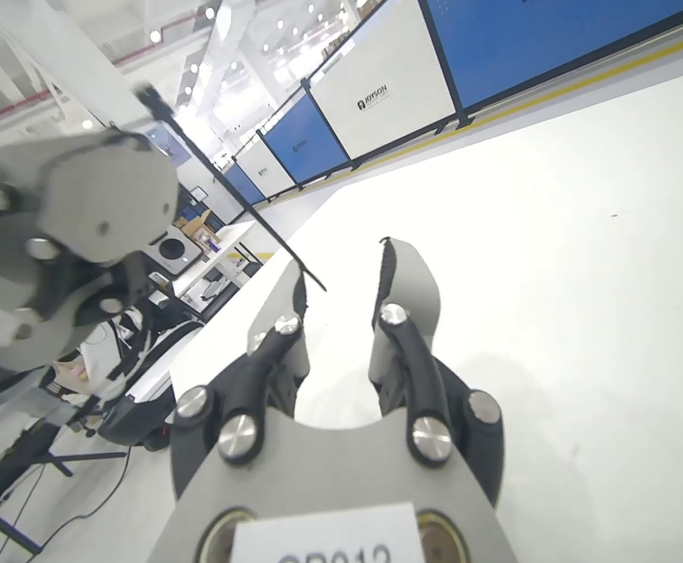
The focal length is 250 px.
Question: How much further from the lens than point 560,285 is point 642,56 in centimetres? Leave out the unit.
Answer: 88.5

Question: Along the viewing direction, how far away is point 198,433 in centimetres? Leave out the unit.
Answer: 6.8

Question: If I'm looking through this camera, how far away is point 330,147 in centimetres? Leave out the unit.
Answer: 258.6

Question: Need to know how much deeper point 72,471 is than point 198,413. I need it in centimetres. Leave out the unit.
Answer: 203.9

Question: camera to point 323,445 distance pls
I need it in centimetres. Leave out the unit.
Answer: 6.1

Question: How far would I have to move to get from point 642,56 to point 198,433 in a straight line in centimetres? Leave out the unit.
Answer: 219.7

